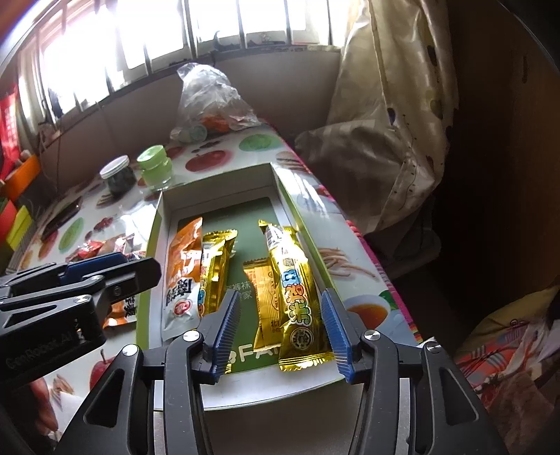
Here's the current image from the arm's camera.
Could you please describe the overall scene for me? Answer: A black gripper is held over a table with a colourful patterned covering, next to a barred window. In front of it is a shallow box holding several shiny packets, with jars and a plastic bag further back. A pale curtain hangs to the right, where the room is darker.
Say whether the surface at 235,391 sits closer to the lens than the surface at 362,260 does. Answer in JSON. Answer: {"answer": true}
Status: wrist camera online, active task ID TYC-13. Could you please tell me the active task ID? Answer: The active task ID is TYC-13.
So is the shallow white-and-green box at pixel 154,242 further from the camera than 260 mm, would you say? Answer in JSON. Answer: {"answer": false}
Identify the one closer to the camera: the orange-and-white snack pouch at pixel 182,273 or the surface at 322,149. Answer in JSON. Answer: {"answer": "orange-and-white snack pouch at pixel 182,273"}
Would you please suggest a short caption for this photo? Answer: Gripper reaching toward packaged snacks
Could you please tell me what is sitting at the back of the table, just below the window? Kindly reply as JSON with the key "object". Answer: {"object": "clear plastic bag"}
